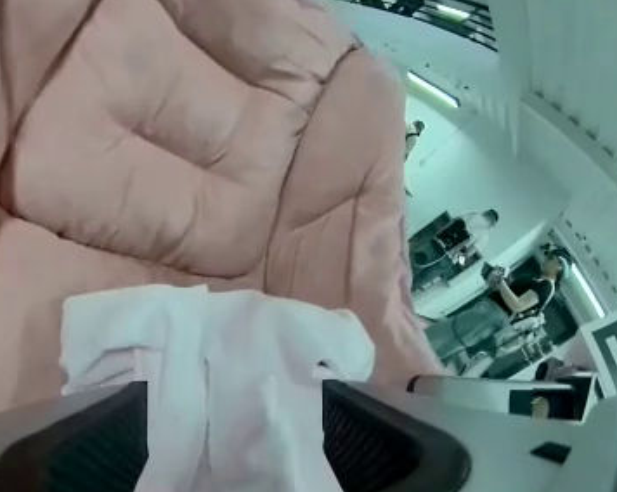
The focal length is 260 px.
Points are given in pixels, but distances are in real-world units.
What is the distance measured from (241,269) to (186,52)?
298mm

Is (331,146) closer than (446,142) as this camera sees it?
Yes

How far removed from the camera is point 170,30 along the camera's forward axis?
224mm

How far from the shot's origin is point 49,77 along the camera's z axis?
142mm

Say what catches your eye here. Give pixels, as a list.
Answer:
- pale pink cloth [226,399]

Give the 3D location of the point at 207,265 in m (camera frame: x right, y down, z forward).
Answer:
(-0.136, 0.027, 0.334)

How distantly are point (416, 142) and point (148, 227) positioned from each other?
4.151 metres

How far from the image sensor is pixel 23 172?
0.139 meters

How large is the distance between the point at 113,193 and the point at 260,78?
0.256 meters

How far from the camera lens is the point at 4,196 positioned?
13.1cm

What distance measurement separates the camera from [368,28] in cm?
366.8

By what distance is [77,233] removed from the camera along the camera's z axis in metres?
0.200

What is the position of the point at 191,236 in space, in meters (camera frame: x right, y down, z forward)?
(-0.146, -0.013, 0.306)

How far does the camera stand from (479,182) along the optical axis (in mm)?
3276

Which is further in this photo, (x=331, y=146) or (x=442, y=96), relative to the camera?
(x=442, y=96)

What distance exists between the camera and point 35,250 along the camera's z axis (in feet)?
0.480

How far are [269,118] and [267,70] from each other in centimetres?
6.9

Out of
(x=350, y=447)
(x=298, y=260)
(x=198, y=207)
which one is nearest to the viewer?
(x=350, y=447)
